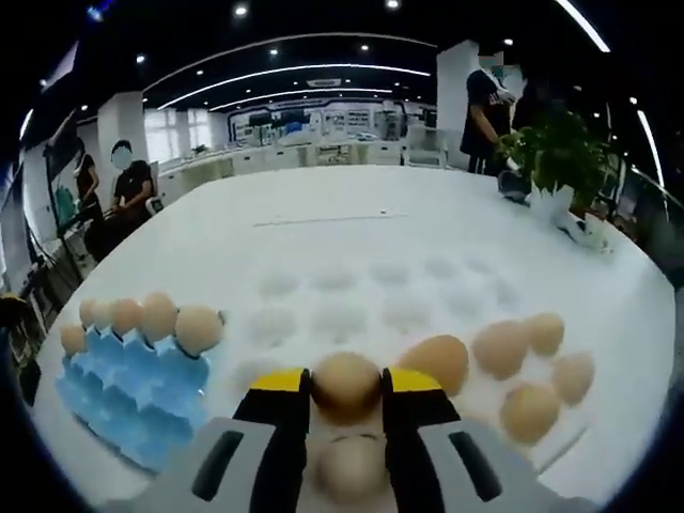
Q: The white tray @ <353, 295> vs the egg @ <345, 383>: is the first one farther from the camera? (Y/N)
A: Y
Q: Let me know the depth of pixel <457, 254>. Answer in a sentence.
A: From where the picture was taken, pixel <457, 254> is about 29.2 centimeters away.
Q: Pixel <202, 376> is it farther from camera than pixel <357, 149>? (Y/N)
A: N
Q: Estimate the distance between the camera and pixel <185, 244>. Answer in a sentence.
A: The distance from the camera to pixel <185, 244> is 34.3 centimeters.
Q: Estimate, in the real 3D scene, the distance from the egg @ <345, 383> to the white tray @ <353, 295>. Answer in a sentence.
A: The distance of the egg @ <345, 383> from the white tray @ <353, 295> is about 10.3 centimeters.
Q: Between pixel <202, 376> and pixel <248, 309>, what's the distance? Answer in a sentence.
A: The actual distance between pixel <202, 376> and pixel <248, 309> is close to 7.1 centimeters.
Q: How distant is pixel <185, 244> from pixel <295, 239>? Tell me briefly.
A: Straight-line distance, pixel <295, 239> to pixel <185, 244>: 22.3 centimeters.
